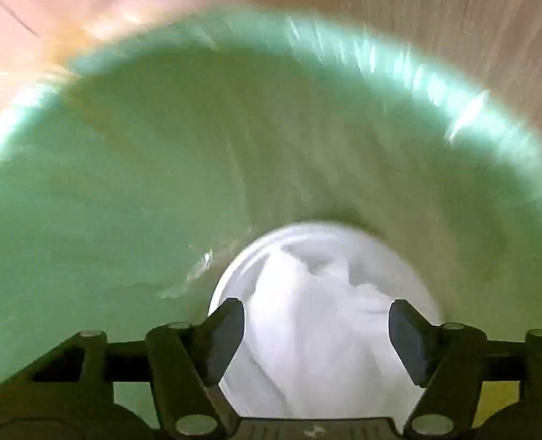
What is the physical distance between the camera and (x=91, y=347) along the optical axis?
0.270ft

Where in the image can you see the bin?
(105, 225)

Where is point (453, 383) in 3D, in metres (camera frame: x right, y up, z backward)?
(0.033, -0.031, -0.065)

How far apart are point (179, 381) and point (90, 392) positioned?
0.018 m

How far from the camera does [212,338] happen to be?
0.334ft

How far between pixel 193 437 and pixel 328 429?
0.069ft

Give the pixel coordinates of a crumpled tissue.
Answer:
(320, 322)

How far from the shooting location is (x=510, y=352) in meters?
0.075

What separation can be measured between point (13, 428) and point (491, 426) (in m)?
0.077

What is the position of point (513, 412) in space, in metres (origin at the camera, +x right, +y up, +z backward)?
(0.038, -0.032, -0.051)

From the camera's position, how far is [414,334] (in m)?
0.103

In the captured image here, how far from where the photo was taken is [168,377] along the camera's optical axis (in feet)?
0.240

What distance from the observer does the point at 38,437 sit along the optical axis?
4.9cm

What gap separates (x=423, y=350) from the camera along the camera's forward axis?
9.5 cm

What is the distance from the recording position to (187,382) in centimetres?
7.1
